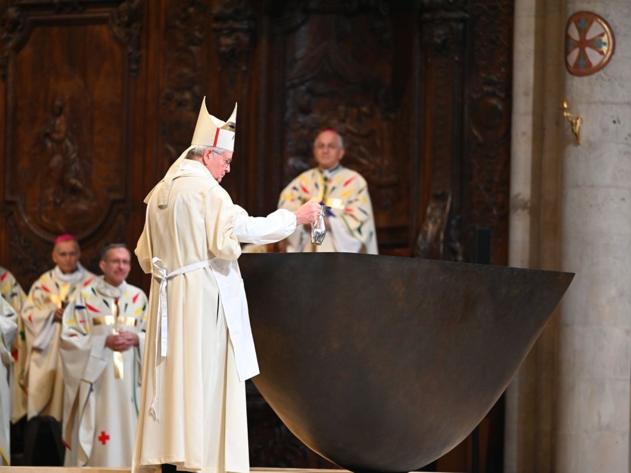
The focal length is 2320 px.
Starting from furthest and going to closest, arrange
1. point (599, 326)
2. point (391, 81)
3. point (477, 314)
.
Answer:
point (391, 81) → point (599, 326) → point (477, 314)

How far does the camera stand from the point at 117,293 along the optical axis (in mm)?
16620

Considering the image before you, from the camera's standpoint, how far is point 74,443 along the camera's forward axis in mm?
16431

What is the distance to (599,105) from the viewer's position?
15.8 metres

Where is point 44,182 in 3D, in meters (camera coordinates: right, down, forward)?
(-2.33, -0.47, 19.99)

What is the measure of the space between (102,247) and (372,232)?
3164mm

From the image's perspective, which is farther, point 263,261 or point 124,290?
point 124,290

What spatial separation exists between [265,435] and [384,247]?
1899 mm

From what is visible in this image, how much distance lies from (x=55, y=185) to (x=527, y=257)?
4.82 m

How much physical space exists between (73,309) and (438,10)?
3.75m

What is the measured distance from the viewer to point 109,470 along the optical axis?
39.6 feet

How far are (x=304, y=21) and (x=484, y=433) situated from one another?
13.1 ft

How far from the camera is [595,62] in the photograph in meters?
15.9

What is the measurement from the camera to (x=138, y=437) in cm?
1101

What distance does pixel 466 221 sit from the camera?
1779 centimetres

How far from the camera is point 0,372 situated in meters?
16.4

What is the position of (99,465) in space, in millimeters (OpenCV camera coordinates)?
(-1493, 1579, 16010)

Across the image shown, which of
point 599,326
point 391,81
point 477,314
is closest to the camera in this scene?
point 477,314

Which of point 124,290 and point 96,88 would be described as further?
point 96,88

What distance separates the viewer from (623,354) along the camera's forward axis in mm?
15539

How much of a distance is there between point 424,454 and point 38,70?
10112 mm

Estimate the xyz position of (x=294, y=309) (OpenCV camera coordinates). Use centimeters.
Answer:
(-9, 32, 1012)

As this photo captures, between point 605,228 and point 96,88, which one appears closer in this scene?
point 605,228
